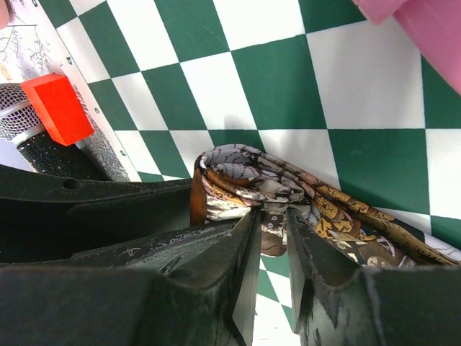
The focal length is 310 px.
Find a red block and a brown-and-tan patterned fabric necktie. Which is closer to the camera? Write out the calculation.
Red block: at (48, 89), depth ~ 23.0 cm
Brown-and-tan patterned fabric necktie: at (245, 179), depth ~ 14.1 cm
Comparison: 14.1 < 23.0
Answer: brown-and-tan patterned fabric necktie
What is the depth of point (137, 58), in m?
0.172
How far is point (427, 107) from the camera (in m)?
0.100
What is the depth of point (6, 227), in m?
0.140
